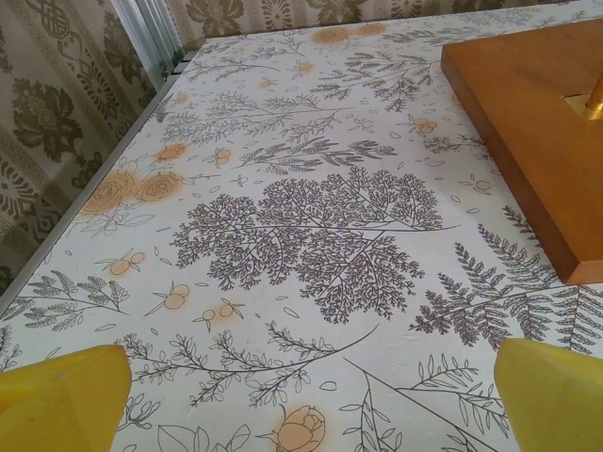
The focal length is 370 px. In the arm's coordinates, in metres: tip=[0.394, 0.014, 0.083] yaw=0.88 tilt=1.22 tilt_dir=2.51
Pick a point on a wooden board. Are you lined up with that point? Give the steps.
Wooden board: pixel (512, 80)
Where the gripper would land if it went straight down: (336, 432)
Error right in the image ≈ 0.132 m
Error up in the image ≈ 0.197 m
Image right, in the arm's axes = (cos(yaw), sin(yaw)) = (cos(0.88), sin(0.88)) = (0.637, 0.771)
Image up, in the arm's axes = (-sin(yaw), cos(yaw)) = (-0.771, 0.637)
Move = error right × image right + error up × image up = 0.132 × (0.637, 0.771) + 0.197 × (-0.771, 0.637) = (-0.068, 0.227) m
Goal = tip + move = (0.394, 0.014) + (-0.068, 0.227) = (0.326, 0.241) m
Distance to move = √((-0.068)² + 0.227²) = 0.237 m
Lined up (within 0.02 m)? 0.237 ≥ 0.02, so no
